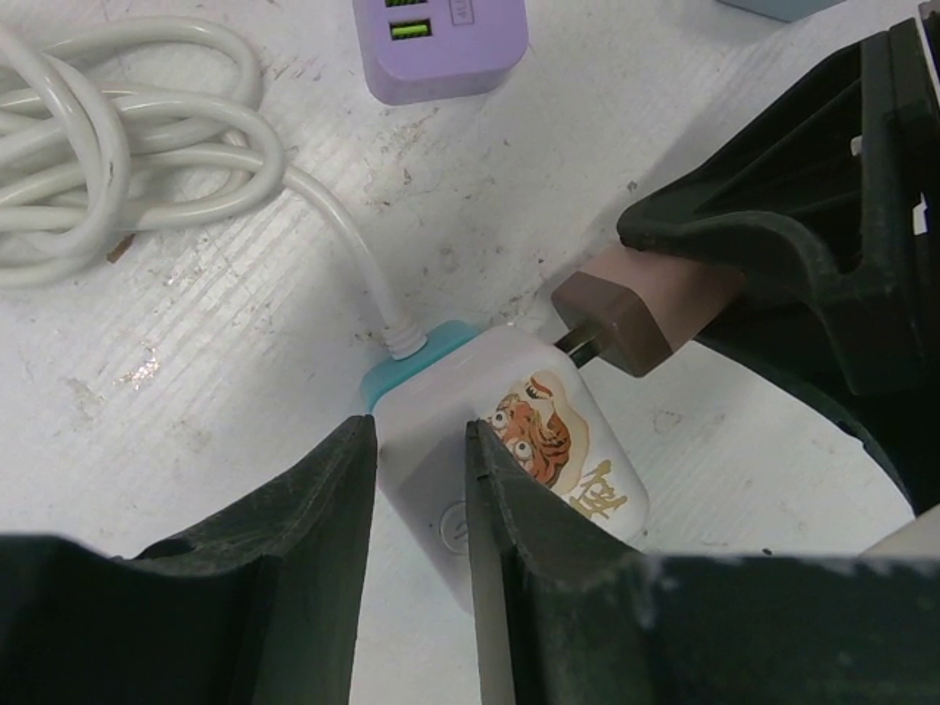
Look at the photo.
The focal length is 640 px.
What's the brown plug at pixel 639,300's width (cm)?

4.7 cm

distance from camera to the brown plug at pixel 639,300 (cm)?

18.2 cm

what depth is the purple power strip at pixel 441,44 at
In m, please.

0.191 m

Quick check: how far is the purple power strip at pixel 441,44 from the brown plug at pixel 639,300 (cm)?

9.7 cm

